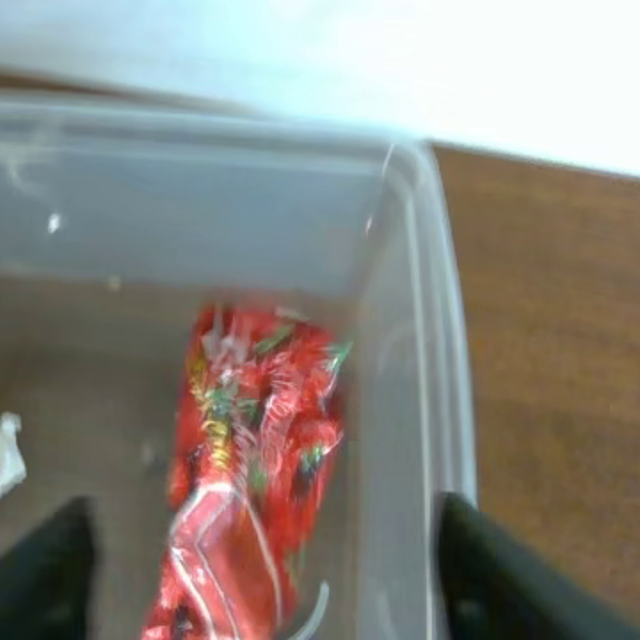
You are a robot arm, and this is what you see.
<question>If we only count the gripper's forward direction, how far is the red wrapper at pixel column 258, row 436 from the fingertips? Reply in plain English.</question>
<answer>About 0.103 m, forward only.</answer>
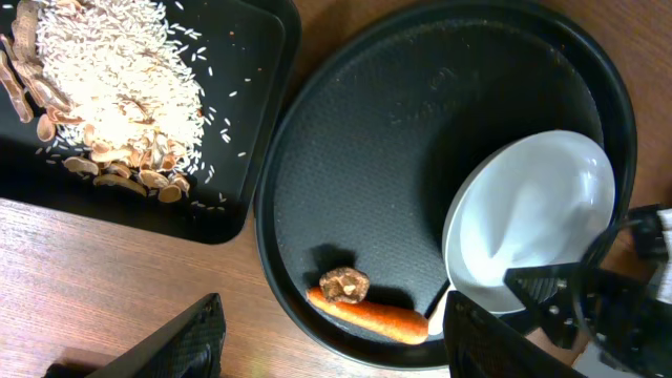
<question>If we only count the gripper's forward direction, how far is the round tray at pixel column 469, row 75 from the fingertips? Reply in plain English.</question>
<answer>About 0.234 m, forward only.</answer>
